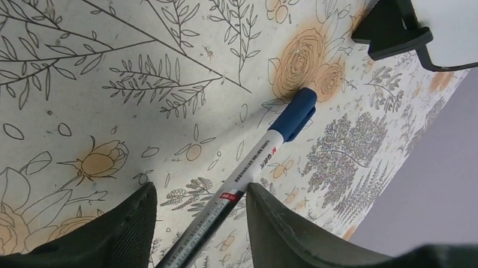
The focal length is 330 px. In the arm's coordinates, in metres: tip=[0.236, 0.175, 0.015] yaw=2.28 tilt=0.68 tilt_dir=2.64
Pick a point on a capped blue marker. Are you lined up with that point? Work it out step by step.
Capped blue marker: pixel (242, 183)
Going straight down, the gripper lands at: (201, 188)
Gap right in the image ≈ 0.013 m
Gap up in the image ≈ 0.005 m
Image right, in the arm's axes = (cos(yaw), sin(yaw)) = (cos(2.28), sin(2.28)) = (-0.651, 0.759)
Image up, in the arm's axes = (-sin(yaw), cos(yaw)) = (-0.759, -0.651)
Move = gap right * image right + gap up * image up = 0.013 * (-0.651, 0.759) + 0.005 * (-0.759, -0.651) = (-0.012, 0.007) m
New position = tip + move = (0.236, 0.175) + (-0.012, 0.007) = (0.224, 0.182) m
Distance to move = sqrt((-0.012)^2 + 0.007^2) = 0.014 m
Lined up (within 0.02 m)? 0.014 < 0.02, so yes
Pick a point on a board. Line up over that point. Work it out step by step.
Board: pixel (466, 10)
Going straight down, the gripper lands at: (201, 188)
Gap right in the image ≈ 0.140 m
Gap up in the image ≈ 0.062 m
Image right, in the arm's axes = (cos(yaw), sin(yaw)) = (cos(2.28), sin(2.28)) = (-0.651, 0.759)
Image up, in the arm's axes = (-sin(yaw), cos(yaw)) = (-0.759, -0.651)
Move = gap right * image right + gap up * image up = 0.140 * (-0.651, 0.759) + 0.062 * (-0.759, -0.651) = (-0.138, 0.066) m
New position = tip + move = (0.236, 0.175) + (-0.138, 0.066) = (0.098, 0.241) m
Distance to move = sqrt((-0.138)^2 + 0.066^2) = 0.153 m
Lined up to begin with (within 0.02 m)? 0.153 >= 0.02, so no
